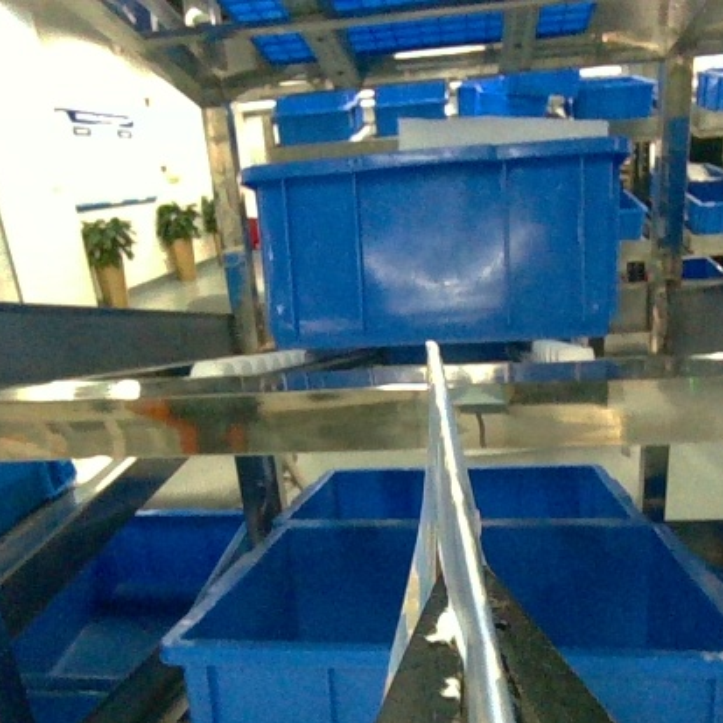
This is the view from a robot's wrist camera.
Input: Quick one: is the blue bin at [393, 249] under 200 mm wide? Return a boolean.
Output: true
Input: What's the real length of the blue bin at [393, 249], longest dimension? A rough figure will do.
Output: 33 cm end to end.
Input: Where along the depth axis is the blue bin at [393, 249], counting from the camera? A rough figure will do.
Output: The blue bin at [393, 249] sits about 65 cm away.
